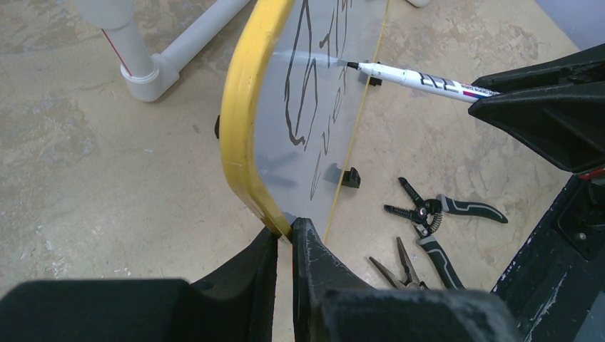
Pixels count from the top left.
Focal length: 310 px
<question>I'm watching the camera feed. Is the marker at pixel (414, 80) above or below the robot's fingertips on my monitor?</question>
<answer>The marker at pixel (414, 80) appears above the robot's fingertips in the photo.</answer>
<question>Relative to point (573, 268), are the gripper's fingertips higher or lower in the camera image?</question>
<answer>The gripper's fingertips are higher in the camera image.</answer>
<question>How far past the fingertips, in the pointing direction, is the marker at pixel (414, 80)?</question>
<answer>3.2 inches ahead.</answer>
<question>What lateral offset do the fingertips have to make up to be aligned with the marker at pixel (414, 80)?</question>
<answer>Approximately 2.8 inches right.</answer>
